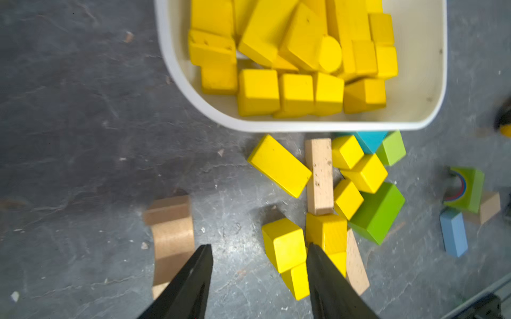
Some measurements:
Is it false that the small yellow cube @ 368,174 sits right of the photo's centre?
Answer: no
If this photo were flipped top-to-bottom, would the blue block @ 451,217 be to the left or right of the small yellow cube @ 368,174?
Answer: right
